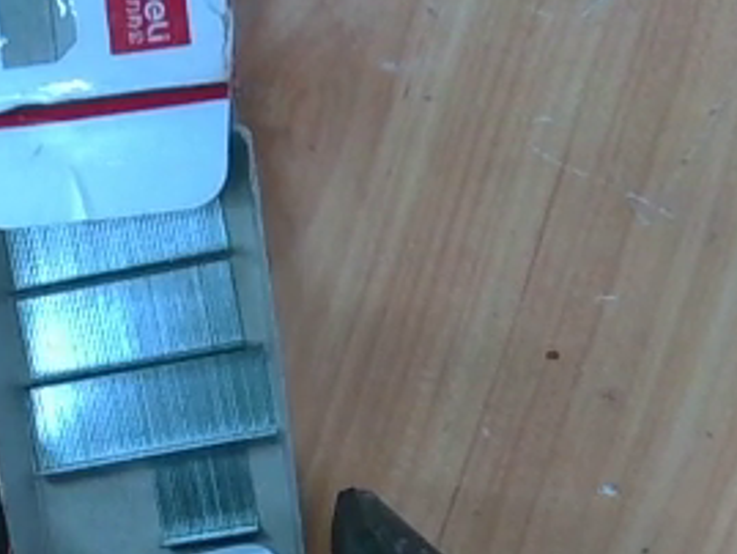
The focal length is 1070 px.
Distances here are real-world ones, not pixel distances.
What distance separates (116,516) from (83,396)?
1.8 cm

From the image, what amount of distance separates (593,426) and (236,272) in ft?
0.18

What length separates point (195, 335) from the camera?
14.4cm

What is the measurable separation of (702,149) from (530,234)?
26mm

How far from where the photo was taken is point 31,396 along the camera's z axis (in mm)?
143

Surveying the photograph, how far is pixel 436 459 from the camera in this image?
0.498 ft

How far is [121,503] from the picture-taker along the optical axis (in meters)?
0.14

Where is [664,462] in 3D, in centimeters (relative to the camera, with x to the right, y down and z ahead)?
(4.1, 2.6, 15.4)

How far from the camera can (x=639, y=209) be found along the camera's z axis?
0.504 ft

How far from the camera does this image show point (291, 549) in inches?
5.76

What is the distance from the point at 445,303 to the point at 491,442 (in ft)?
0.07

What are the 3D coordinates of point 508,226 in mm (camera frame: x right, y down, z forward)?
(19, -7, 152)

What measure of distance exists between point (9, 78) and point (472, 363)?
0.07 metres

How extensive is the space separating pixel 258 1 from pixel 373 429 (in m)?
0.06

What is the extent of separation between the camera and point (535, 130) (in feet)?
0.50

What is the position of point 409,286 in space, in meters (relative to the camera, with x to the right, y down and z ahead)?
(0.005, 0.002, 0.151)

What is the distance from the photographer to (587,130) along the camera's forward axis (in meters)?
0.15

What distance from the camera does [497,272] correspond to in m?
0.15
